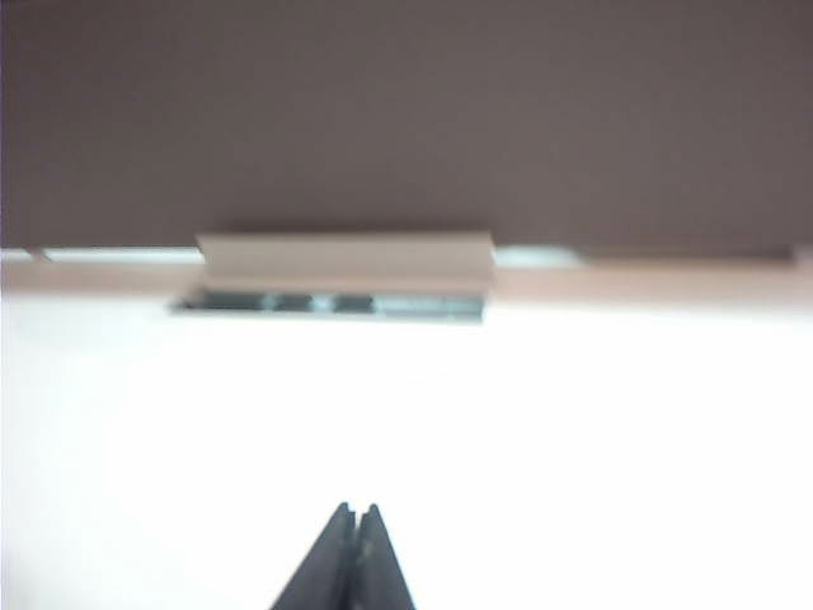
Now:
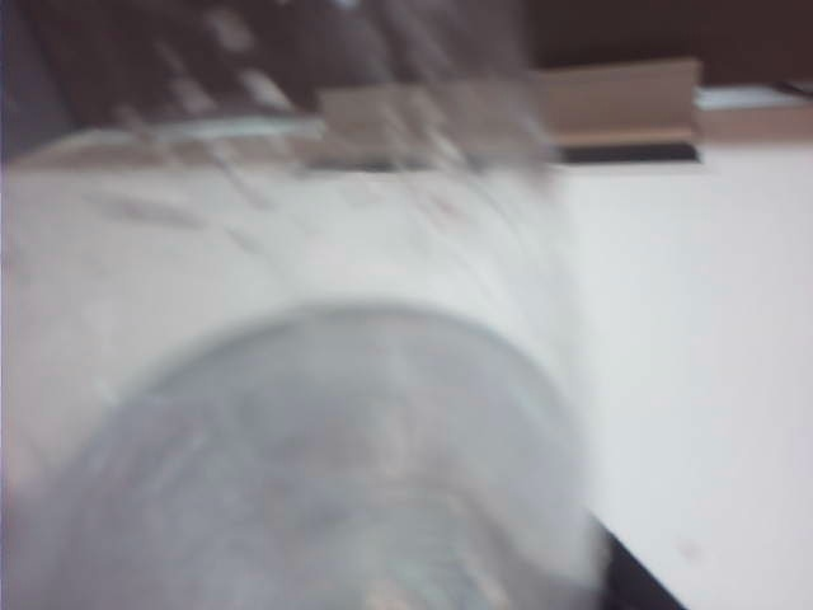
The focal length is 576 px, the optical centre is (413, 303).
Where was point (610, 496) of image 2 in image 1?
out of view
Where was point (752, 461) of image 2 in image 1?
out of view
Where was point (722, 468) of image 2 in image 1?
out of view
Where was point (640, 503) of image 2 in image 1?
out of view
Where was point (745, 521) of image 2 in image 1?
out of view
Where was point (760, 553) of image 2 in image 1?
out of view
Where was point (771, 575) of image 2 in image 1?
out of view
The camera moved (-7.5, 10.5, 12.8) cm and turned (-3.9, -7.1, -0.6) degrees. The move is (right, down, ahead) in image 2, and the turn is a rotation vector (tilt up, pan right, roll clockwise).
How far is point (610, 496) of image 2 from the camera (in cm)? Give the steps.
Match in image 1: out of view, so can't triangulate
Depth by eye ≈ 20.5 cm
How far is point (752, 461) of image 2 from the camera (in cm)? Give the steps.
Match in image 1: out of view, so can't triangulate
Depth by eye ≈ 20.7 cm
